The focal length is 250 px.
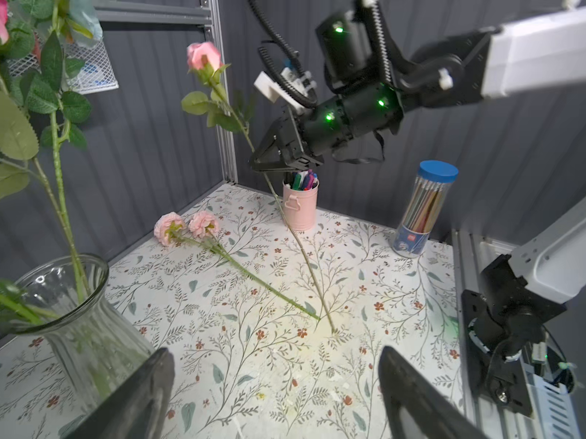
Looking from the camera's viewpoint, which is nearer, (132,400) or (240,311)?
(132,400)

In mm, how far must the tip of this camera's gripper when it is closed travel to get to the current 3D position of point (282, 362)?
352

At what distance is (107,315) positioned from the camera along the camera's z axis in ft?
0.894

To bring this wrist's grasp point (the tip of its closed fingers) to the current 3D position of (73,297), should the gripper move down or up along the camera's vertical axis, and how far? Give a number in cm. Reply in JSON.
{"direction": "down", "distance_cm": 3.5}

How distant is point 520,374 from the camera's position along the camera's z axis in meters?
0.407

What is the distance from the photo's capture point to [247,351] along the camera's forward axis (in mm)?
413

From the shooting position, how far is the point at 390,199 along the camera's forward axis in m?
0.727

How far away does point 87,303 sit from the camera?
0.743ft

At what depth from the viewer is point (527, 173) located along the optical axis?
578mm

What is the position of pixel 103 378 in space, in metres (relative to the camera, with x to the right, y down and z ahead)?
(-0.232, 0.183, 0.282)

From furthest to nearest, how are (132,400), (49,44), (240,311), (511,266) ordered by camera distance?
(240,311) → (511,266) → (49,44) → (132,400)

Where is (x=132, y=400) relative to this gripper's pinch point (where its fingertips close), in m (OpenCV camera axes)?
(-0.037, -0.003, -0.030)

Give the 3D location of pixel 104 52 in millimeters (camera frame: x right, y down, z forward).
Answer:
(-294, -244, 359)

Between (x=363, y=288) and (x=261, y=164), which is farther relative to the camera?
(x=363, y=288)

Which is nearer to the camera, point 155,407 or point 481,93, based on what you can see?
point 155,407

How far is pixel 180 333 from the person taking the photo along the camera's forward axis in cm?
42.8

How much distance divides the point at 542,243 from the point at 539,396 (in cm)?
22.7

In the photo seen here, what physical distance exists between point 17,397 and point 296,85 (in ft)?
1.923

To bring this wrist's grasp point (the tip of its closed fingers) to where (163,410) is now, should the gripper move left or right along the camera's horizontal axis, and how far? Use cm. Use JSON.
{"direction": "left", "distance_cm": 3.8}

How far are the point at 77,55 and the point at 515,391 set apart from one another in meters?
0.778

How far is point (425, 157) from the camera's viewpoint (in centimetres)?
63.7

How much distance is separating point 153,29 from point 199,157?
31.6 centimetres

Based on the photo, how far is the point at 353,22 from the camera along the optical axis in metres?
0.251

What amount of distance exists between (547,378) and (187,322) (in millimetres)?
595

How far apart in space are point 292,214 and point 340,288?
0.704 feet

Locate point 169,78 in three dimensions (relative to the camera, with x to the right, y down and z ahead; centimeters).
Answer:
(-31.4, -33.3, 59.8)

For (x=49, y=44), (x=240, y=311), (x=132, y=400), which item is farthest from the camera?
(x=240, y=311)
